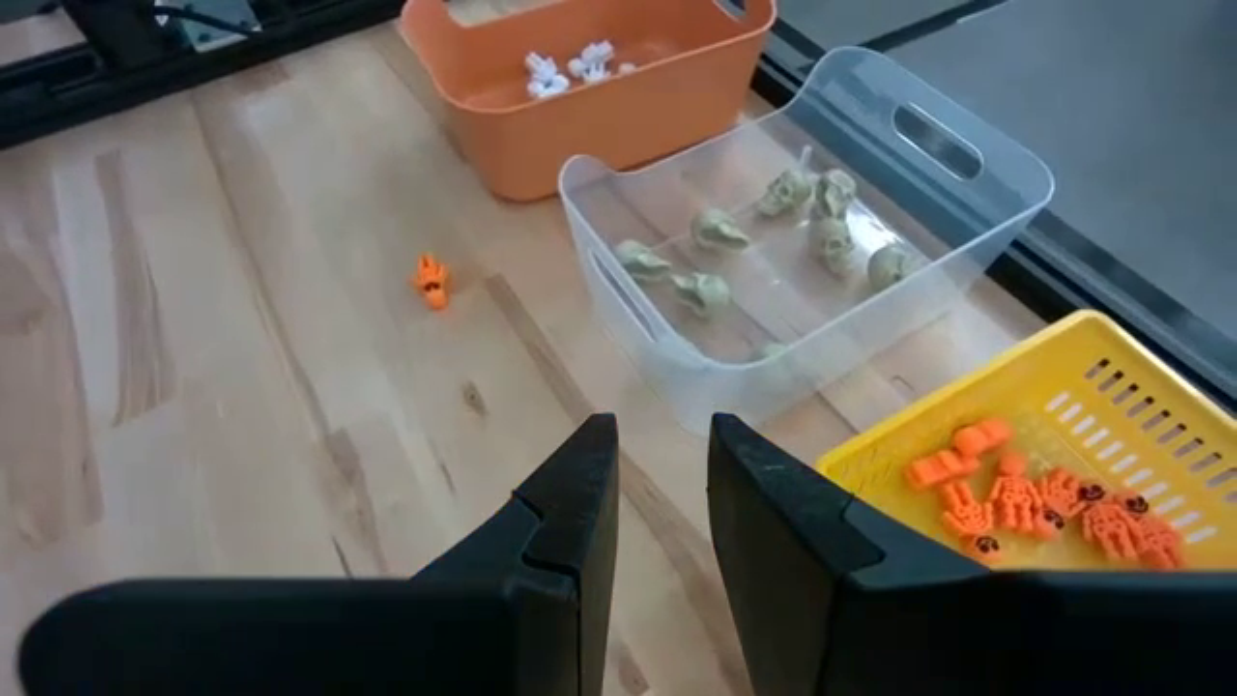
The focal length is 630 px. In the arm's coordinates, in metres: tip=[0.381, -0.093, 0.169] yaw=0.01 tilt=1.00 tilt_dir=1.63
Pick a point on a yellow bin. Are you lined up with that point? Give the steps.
Yellow bin: at (1141, 397)
Where the gripper would land if it went straight down: (673, 654)
Offset right in the image ≈ 0.197 m
Offset up in the image ≈ 0.086 m
Image right, in the arm's axes = (cos(yaw), sin(yaw)) = (cos(0.01), sin(0.01)) = (1.000, 0.010)
Image up, in the arm's axes = (-sin(yaw), cos(yaw)) = (-0.010, 1.000)
Move = offset right × image right + offset up × image up = 0.197 × (1.000, 0.010) + 0.086 × (-0.010, 1.000) = (0.196, 0.088) m
Goal = tip + move = (0.381, -0.093) + (0.196, 0.088) = (0.577, -0.005) m
Distance to move = √(0.196² + 0.088²) = 0.215 m
Lined up (within 0.02 m)? 0.215 ≥ 0.02, so no
